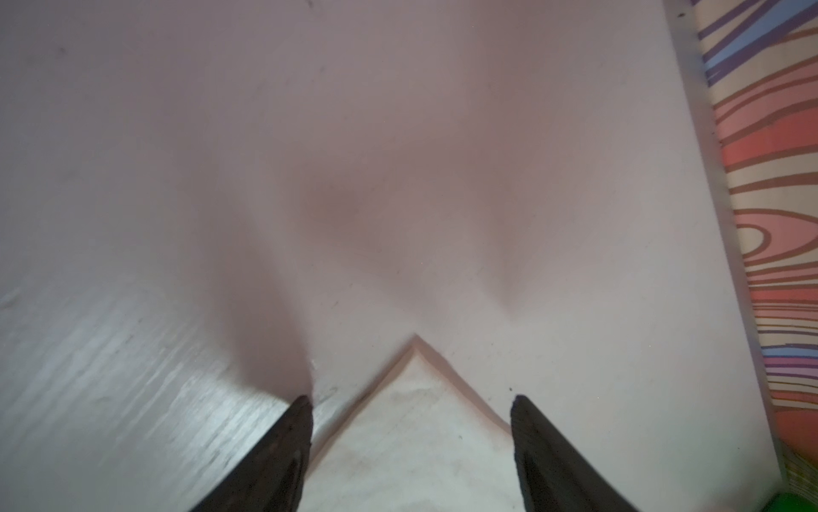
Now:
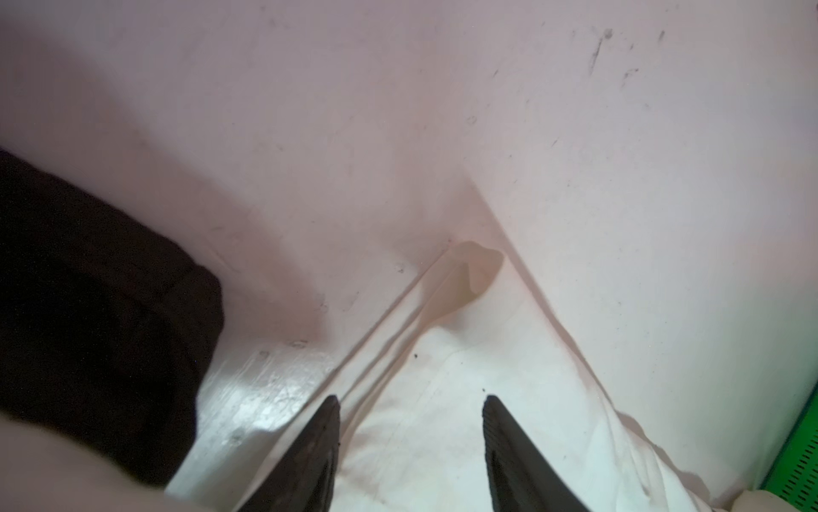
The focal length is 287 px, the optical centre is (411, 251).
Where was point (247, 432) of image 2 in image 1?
out of view
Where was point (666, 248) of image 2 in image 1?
out of view
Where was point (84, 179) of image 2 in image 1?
out of view
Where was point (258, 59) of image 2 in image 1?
out of view
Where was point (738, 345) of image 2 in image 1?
out of view
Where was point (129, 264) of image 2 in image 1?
out of view
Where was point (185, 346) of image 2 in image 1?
out of view
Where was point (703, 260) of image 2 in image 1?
out of view
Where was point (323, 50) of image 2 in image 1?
out of view
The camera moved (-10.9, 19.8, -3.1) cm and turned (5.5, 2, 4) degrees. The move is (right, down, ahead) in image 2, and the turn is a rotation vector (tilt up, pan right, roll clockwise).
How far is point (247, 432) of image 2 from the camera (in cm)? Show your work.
Match in image 1: out of view, so can't triangulate
Depth: about 10.6 cm
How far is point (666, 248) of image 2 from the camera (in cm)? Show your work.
Match in image 1: out of view, so can't triangulate
Depth: about 19.2 cm
